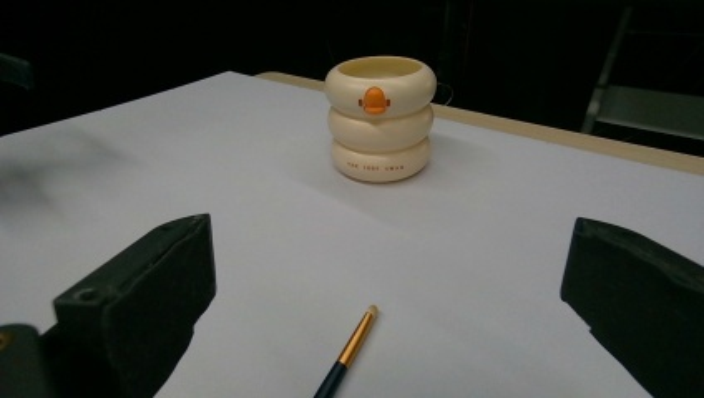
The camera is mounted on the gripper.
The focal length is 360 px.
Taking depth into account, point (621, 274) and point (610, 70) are one thousand six hundred fifty-one millimetres apart.
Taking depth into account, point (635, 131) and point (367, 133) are one thousand five hundred ninety-five millimetres apart.
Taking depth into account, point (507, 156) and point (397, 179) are one hundred twenty-five millimetres apart.
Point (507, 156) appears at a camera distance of three hundred seventy-six millimetres.
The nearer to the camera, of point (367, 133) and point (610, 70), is point (367, 133).
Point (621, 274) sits seventy-two millimetres from the camera.
